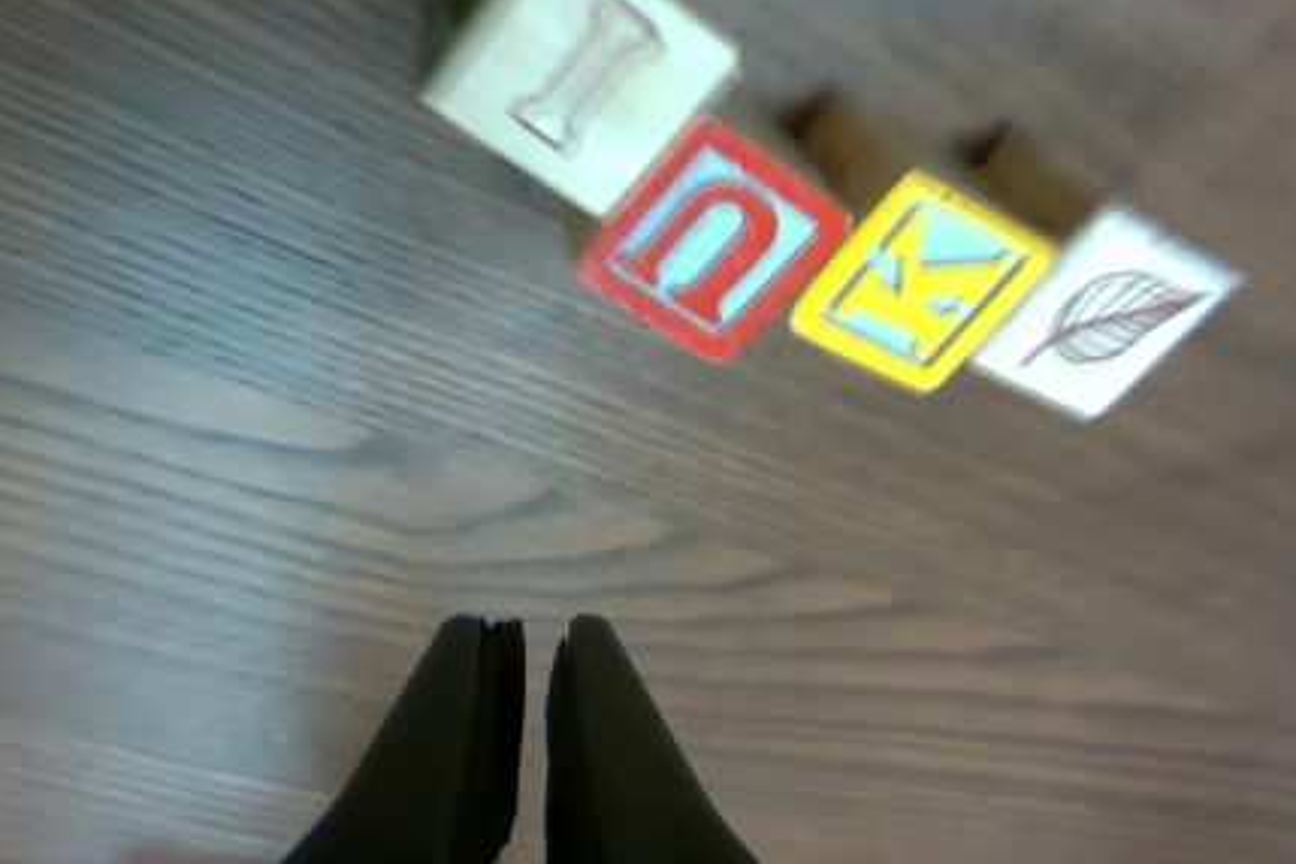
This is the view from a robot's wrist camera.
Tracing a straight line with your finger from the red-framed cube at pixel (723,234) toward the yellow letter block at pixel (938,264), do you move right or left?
right
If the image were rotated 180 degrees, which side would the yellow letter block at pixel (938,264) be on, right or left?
left
